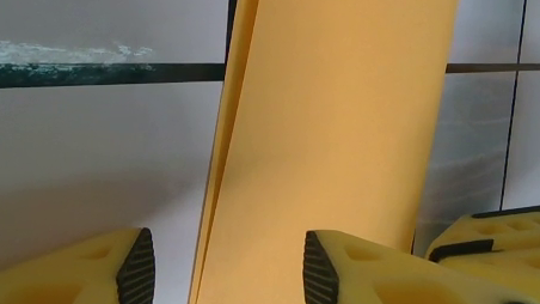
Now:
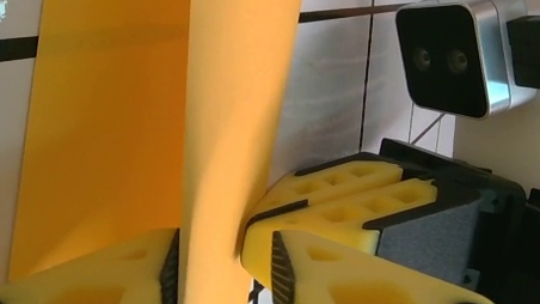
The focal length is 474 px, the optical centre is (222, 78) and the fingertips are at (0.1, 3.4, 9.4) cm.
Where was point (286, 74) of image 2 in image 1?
[434, 121]
